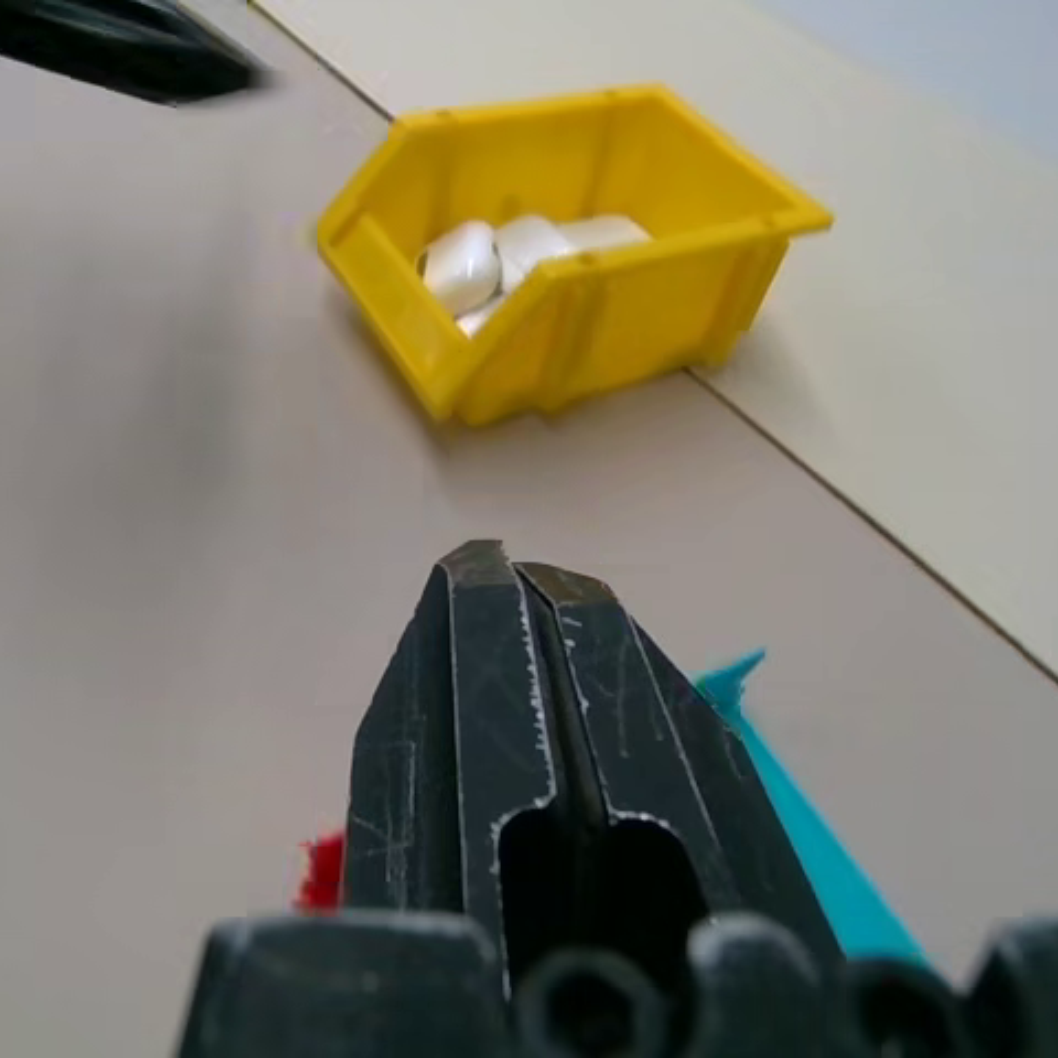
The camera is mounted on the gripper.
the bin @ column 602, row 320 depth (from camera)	31.3 centimetres
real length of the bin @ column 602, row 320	19.1 centimetres
